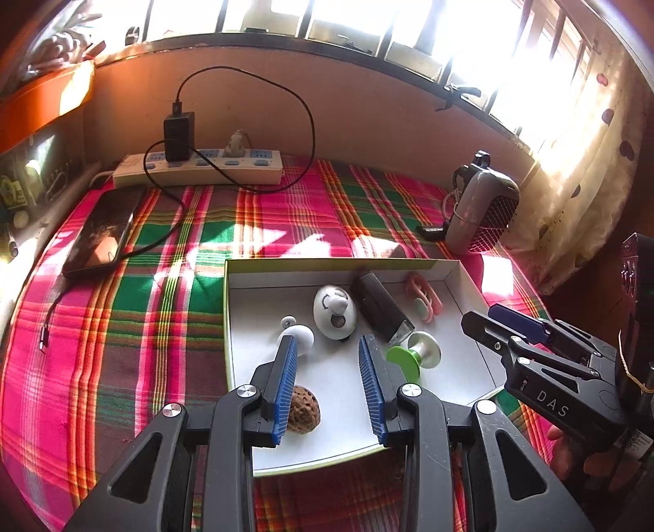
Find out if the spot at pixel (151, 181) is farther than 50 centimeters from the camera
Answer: No.
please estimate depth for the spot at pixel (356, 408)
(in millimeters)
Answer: 161 millimeters.
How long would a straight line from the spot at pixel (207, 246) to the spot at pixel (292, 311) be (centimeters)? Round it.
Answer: 11 centimeters.
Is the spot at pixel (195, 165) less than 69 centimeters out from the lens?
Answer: Yes.
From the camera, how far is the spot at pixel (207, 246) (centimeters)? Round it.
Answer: 22 centimeters.
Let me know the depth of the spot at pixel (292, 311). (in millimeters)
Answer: 201 millimeters.
